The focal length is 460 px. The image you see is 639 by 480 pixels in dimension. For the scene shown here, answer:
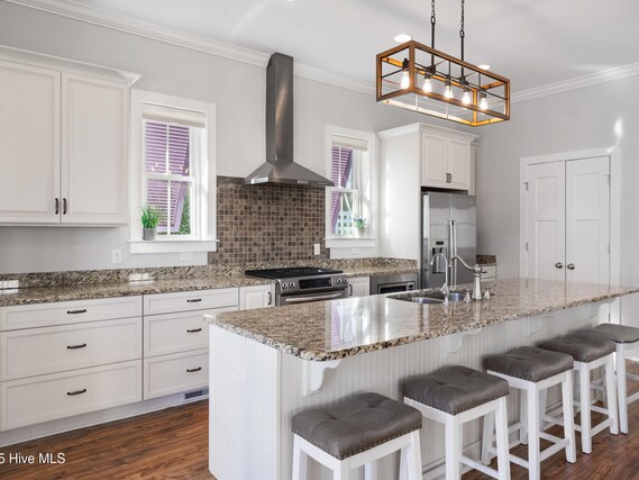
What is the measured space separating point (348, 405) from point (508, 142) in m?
4.86

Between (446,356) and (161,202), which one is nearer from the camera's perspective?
(446,356)

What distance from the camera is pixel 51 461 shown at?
8.60 ft

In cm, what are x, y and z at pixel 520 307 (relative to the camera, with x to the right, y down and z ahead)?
(106, 36, 244)

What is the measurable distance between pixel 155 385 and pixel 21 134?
1.86m

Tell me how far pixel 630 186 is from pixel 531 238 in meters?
1.17

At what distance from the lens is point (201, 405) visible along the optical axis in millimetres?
3486

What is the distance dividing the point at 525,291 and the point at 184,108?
3036 millimetres

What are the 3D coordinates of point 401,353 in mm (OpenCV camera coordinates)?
(395, 547, 2235)

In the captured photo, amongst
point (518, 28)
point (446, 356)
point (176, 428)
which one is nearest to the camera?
point (446, 356)

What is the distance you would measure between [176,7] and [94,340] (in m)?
2.45

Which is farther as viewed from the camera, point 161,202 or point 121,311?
point 161,202

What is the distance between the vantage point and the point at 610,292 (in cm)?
306

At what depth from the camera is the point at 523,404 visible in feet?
9.27

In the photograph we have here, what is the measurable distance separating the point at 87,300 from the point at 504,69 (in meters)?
4.38

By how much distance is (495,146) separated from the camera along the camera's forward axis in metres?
5.89

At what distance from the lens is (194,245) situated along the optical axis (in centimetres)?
401

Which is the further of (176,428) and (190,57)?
(190,57)

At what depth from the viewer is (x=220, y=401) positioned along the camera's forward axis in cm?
221

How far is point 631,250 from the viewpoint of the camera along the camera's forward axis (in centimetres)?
468

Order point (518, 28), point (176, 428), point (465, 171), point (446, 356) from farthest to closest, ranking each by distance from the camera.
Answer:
1. point (465, 171)
2. point (518, 28)
3. point (176, 428)
4. point (446, 356)

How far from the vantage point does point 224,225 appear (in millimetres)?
4191

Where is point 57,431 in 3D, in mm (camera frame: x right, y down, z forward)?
(-1679, 1225, 2991)
